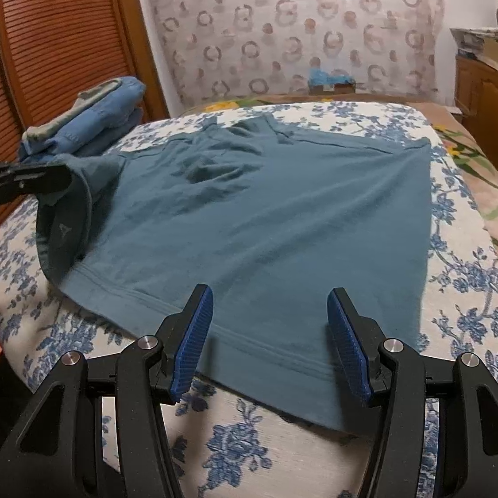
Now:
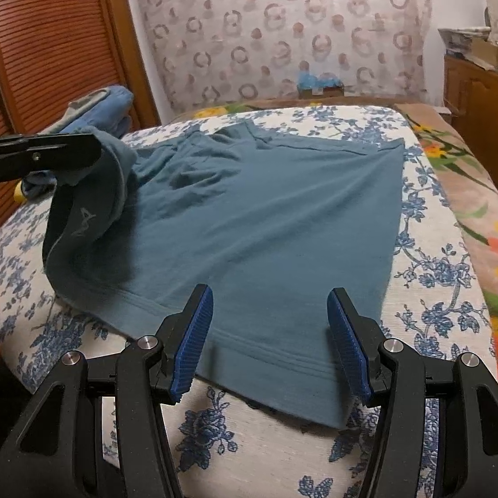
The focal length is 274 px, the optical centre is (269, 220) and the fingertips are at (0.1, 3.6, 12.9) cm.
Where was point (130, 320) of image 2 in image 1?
[148, 324]
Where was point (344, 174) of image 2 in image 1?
[370, 172]
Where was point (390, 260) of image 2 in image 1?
[424, 264]
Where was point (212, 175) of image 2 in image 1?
[233, 169]
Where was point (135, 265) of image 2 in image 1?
[150, 264]
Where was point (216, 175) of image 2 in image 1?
[237, 170]
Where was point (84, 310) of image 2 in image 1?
[95, 312]
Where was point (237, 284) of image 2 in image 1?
[265, 287]
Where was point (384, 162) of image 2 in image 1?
[411, 161]
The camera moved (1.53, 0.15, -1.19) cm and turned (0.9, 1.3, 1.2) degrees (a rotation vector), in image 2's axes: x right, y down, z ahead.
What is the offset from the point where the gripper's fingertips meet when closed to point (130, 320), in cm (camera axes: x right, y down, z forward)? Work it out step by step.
Same point in image 1: (148, 324)
Lens distortion: too large to triangulate
Estimated depth: about 15.3 cm
Right of the camera: about -9.0 cm
Down from the camera: about 6.5 cm
From the fingertips = (right, down, depth) - fingertips = (-9.0, 6.5, 15.3) - (0.1, 3.6, 12.9) = (-9.1, 2.9, 2.4) cm
Would the fingertips close on that exact spot? no
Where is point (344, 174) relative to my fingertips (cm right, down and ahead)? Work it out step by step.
Same point in image 1: (370, 172)
Lens distortion: too large to triangulate
Estimated depth: about 24.4 cm
Right of the camera: about 6.9 cm
Down from the camera: about -4.3 cm
From the fingertips = (right, down, depth) - fingertips = (6.9, -4.3, 24.4) - (0.1, 3.6, 12.9) = (6.8, -7.9, 11.5) cm
Would the fingertips close on that exact spot? no
